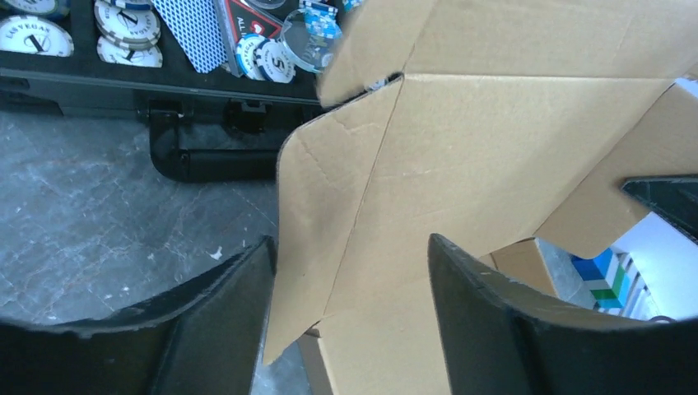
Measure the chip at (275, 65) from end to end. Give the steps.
Physical size ~ 3.6 cm
Endpoints: (261, 43), (286, 82)
Apparent size = sqrt((286 - 261)**2 + (82 - 43)**2) = 46 px
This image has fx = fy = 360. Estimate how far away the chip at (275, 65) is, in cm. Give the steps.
Depth = focal length * physical size / apparent size = 360 * 3.6 / 46 = 28.2 cm
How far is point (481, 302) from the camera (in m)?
0.09
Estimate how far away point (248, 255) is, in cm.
11.8
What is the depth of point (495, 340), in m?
0.08
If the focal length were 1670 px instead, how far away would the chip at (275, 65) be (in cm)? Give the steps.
Depth = focal length * physical size / apparent size = 1670 * 3.6 / 46 = 130.7 cm
